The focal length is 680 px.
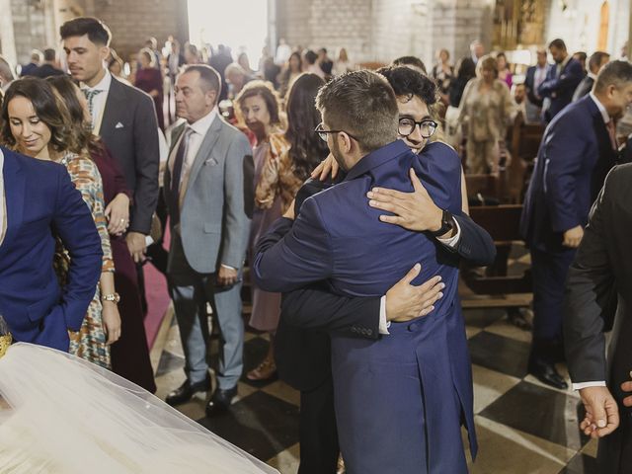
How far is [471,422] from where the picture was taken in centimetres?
187

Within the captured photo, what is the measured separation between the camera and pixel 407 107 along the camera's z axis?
2.15 meters

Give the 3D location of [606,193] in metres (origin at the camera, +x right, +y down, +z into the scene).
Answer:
(0.70, -0.11, 1.64)

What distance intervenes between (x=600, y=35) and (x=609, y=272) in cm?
1384

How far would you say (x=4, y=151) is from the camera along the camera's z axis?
186cm

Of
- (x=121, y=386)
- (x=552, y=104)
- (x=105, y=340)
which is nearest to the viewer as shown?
(x=121, y=386)

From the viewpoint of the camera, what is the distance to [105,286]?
99.0 inches

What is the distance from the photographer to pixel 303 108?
2.87 metres

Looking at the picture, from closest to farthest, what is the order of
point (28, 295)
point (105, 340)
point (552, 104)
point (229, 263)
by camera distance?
point (28, 295) < point (105, 340) < point (229, 263) < point (552, 104)

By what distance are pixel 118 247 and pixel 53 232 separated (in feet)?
2.59

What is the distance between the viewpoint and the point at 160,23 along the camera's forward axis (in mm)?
19141

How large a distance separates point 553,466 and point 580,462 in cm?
12

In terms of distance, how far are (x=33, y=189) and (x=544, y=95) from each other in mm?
7413

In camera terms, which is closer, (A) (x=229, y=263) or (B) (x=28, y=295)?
(B) (x=28, y=295)

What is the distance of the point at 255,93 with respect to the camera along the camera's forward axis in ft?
11.7

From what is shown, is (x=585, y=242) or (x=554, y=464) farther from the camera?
(x=554, y=464)

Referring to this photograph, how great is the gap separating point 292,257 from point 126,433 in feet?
1.82

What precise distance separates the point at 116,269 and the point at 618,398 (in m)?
1.96

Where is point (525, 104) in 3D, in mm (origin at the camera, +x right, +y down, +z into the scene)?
(3108, -1967, 10086)

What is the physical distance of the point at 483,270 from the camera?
16.3 feet

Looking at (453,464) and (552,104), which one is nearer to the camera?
(453,464)

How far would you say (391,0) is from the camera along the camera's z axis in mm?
16953

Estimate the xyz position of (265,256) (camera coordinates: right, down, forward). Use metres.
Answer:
(-0.13, 0.05, 1.71)
